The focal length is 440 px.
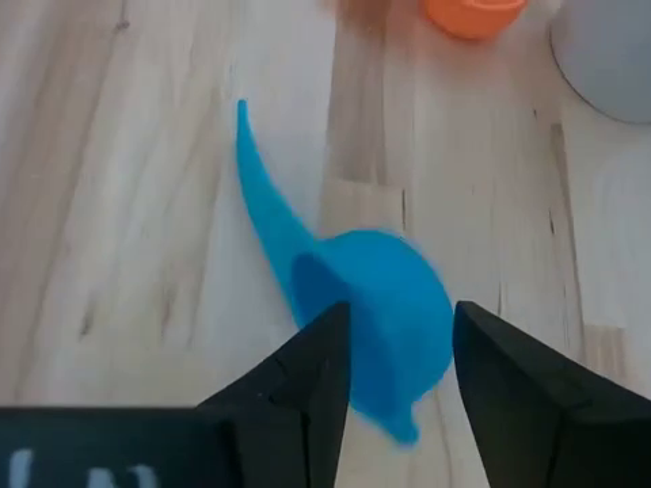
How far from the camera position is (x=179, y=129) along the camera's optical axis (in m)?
0.201

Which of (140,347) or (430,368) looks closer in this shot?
(430,368)

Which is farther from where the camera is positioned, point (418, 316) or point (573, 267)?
point (573, 267)

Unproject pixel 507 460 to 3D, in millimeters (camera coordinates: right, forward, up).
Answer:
(31, 73, -37)

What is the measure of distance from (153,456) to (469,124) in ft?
0.764

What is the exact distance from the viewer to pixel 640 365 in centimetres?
20.4

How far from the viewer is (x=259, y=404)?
6.0 centimetres

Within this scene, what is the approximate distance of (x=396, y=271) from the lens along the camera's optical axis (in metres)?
0.135

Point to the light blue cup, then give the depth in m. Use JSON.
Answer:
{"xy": [364, 326], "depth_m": 0.131}

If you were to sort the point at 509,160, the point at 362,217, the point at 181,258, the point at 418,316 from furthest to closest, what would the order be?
1. the point at 509,160
2. the point at 362,217
3. the point at 181,258
4. the point at 418,316

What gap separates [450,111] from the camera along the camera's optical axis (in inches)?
9.20

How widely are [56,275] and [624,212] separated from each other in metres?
0.276

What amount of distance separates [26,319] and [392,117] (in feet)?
0.587

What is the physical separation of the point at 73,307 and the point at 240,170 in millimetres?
82

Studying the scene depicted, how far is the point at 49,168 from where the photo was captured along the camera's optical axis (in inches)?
7.29

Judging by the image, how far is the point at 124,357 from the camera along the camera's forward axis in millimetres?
167

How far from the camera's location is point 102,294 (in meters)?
0.173

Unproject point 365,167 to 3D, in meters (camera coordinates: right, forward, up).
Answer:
(0.020, 0.212, 0.037)
